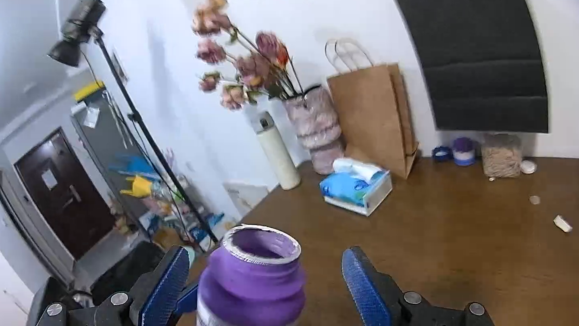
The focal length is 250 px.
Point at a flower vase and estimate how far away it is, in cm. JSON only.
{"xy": [313, 115], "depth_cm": 61.1}
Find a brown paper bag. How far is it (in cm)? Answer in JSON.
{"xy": [371, 101], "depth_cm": 50.6}
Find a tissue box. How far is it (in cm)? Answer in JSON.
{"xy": [380, 186], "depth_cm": 47.1}
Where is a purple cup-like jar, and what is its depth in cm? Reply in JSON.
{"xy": [250, 290], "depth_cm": 11.8}
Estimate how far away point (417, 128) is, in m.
0.525
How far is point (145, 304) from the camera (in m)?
0.070
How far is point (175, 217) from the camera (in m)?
1.928
